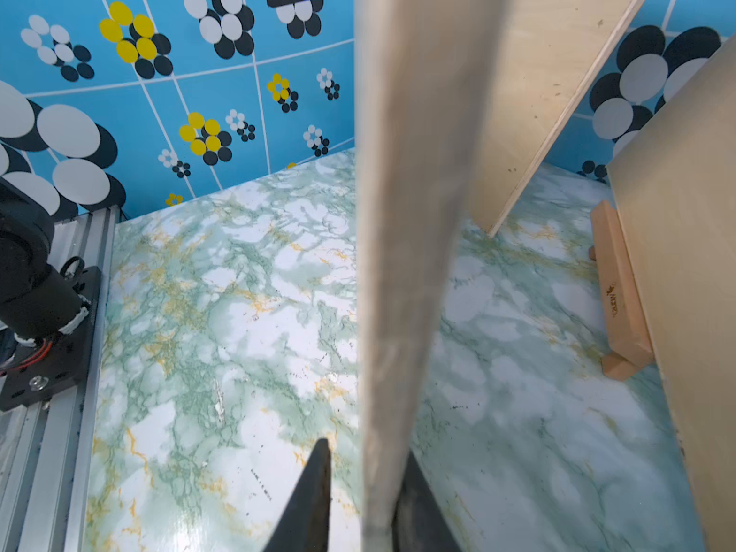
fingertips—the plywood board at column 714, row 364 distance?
about 21.2cm
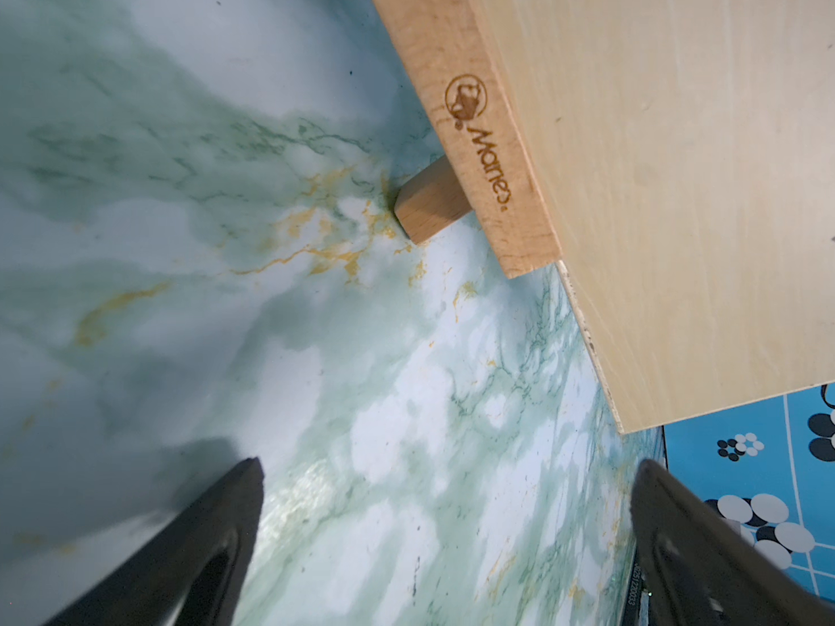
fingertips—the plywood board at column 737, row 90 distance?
about 13.1cm
